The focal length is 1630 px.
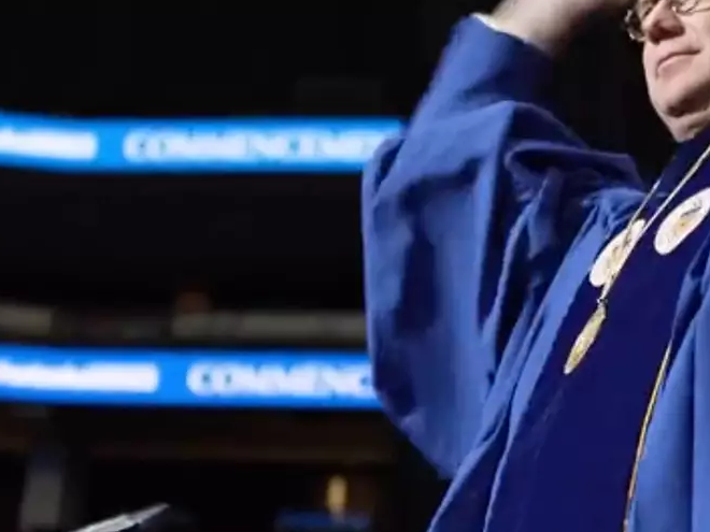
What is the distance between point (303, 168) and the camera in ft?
33.3

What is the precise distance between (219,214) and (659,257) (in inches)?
375

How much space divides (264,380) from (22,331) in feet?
5.30

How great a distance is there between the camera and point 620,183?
5.30ft

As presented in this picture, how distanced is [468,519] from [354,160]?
8508 mm

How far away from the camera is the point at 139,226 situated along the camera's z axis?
1089cm

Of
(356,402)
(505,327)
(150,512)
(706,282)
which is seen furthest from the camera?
(356,402)

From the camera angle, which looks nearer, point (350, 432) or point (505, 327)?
point (505, 327)

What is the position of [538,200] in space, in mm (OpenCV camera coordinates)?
(171, -61, 1513)

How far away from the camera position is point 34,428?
10.5 m

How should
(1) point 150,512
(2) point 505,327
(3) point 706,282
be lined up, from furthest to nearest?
(1) point 150,512
(2) point 505,327
(3) point 706,282

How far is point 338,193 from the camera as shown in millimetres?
10324

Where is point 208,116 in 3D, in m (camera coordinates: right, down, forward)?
(-0.92, -0.94, 10.34)

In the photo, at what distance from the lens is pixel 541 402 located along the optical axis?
4.26 ft

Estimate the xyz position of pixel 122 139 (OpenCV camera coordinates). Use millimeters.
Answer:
(-1472, -805, 10417)

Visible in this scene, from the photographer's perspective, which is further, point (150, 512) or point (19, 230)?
point (19, 230)

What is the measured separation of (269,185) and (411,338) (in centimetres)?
886

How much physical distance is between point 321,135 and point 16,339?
2.30 meters

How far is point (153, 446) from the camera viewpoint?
10564mm

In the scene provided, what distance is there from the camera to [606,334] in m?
1.25

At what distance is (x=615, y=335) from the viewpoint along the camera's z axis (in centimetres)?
124

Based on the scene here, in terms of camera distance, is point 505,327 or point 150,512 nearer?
point 505,327

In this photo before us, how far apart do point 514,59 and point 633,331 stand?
1.62ft
